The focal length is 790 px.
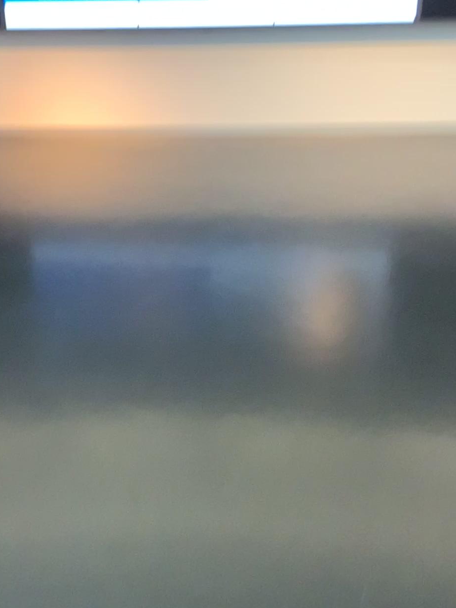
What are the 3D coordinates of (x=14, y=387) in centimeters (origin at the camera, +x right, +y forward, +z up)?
(-80, 296, -31)

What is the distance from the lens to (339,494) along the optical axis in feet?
8.05

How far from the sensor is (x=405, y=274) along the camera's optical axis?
3889 millimetres

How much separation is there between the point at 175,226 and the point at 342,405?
1.91 m

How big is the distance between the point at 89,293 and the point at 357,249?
57.1 inches

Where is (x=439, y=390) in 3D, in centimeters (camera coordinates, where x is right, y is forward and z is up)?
(78, 299, -32)

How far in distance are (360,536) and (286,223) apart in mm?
2584

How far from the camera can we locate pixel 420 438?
2.72 metres

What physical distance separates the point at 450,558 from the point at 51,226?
3.01m

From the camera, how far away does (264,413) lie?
2.84 metres

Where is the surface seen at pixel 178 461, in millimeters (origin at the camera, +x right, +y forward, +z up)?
(-161, 2591, -510)

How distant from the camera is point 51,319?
11.3 ft

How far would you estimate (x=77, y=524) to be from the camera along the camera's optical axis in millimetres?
2316

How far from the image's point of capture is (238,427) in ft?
9.06

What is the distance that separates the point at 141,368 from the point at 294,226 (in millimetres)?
1759

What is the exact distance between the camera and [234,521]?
2344 millimetres

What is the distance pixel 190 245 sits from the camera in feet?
13.8
